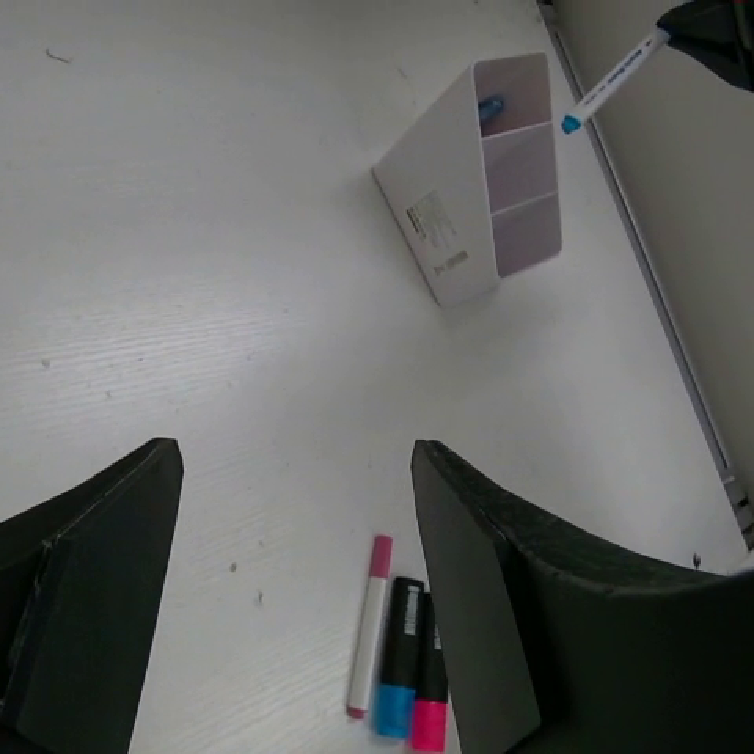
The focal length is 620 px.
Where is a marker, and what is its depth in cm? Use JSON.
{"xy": [362, 687], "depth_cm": 41.6}
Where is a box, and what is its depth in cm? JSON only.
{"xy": [468, 187], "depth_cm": 45.9}
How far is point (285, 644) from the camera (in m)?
0.399
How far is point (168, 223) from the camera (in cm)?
43.1
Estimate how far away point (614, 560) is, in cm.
7.5
